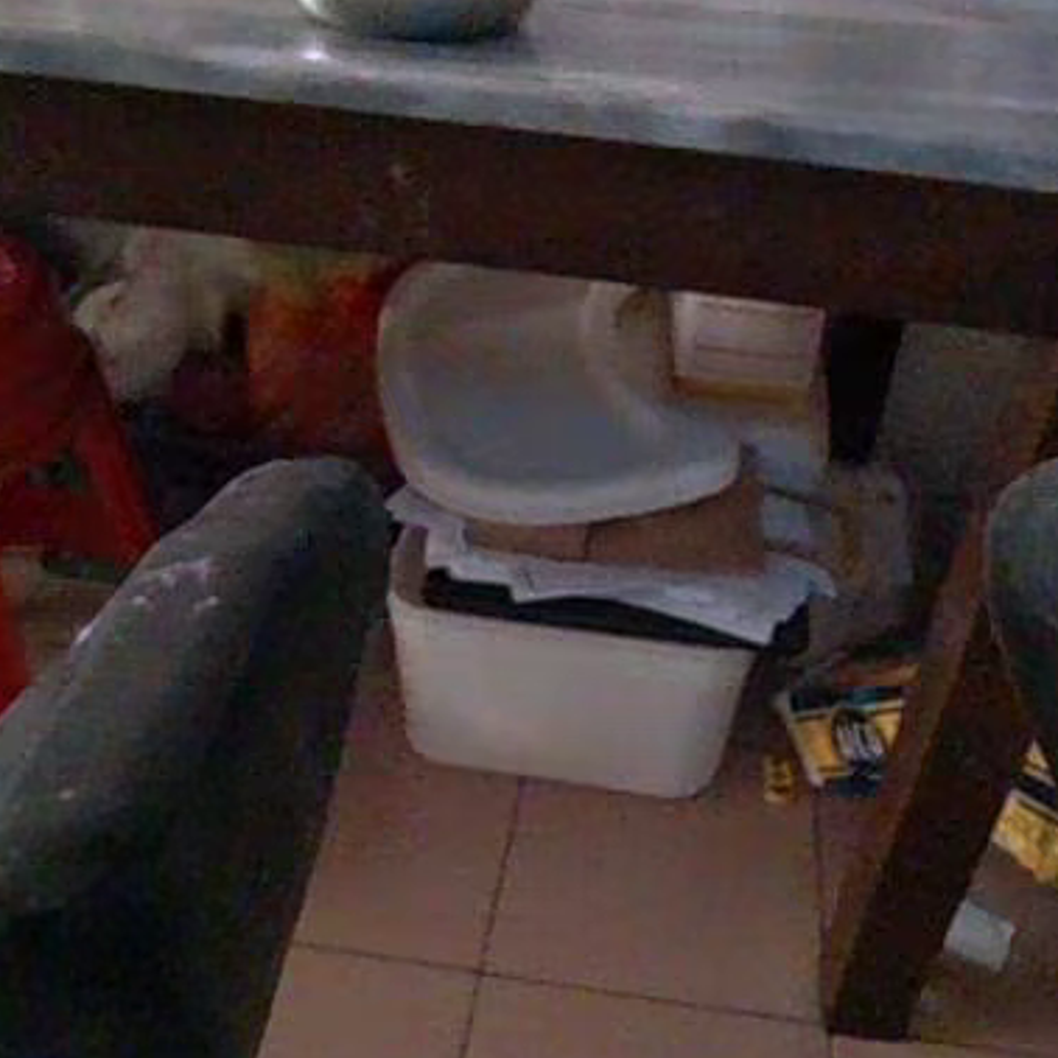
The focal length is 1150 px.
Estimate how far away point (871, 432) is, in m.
1.123
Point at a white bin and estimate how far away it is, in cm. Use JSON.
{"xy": [611, 712], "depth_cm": 96.1}
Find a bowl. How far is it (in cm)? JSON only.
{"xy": [429, 1], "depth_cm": 48.7}
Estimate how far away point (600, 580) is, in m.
0.900
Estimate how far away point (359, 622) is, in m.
0.095
